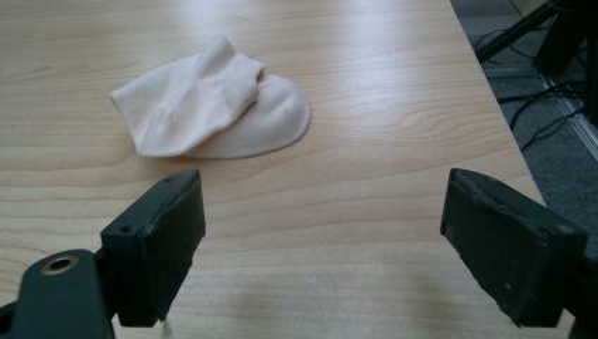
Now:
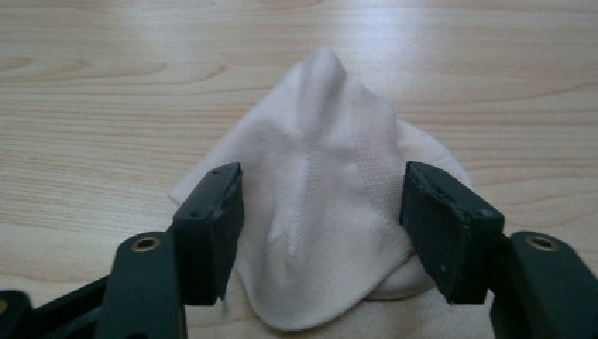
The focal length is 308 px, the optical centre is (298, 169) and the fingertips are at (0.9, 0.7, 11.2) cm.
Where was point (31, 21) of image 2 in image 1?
[54, 47]
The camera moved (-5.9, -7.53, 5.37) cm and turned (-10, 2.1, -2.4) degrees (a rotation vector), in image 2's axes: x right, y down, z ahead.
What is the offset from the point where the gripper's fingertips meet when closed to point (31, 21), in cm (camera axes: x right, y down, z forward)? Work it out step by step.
Match in image 1: (54, 47)
Lens distortion: small
With the camera's turn undone = (54, 47) rotated by (10, -2.1, 2.4) degrees = (17, -38)
Parallax in y = -38 - 21 = -59 px
Pixels from centre = -38 - 169 = -207 px
Depth = (focal length * move down - pixels from centre * move ahead) / parallax = (308 * (-7.53) - (-207) * 5.37) / (-59) = (-2319.24 - (-1111.59)) / (-59) = -1207.65 / (-59) = 20.5 cm
Right of the camera = (x - centre x) * depth / focal length = (31 - 298) * 20.5 / 308 = -17.8 cm
Down from the camera = (y - centre y) * depth / focal length = (21 - 169) * 20.5 / 308 = -9.9 cm
Offset = (right, down, depth) - fingertips = (-17.8, -9.9, 20.5) - (0.9, 0.7, 11.2) = (-18.7, -10.6, 9.3) cm
Between the fingers? no
